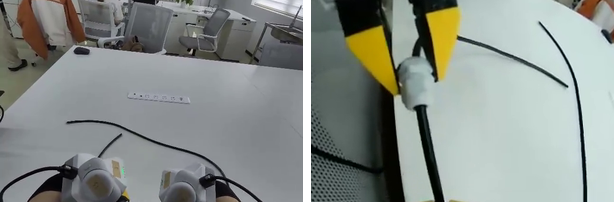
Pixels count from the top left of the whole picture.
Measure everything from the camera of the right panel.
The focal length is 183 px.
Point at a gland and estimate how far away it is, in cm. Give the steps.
Location: (414, 82)
Edges: (399, 85), (433, 80)
Span in the image = sqrt((433 - 399)^2 + (85 - 80)^2) = 34 px
True span: about 2.0 cm
Depth = focal length * true span / span in the image = 183 * 2.0 / 34 = 10.8 cm
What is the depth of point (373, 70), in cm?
9.5
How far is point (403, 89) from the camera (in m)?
0.102
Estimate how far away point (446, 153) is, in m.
0.206
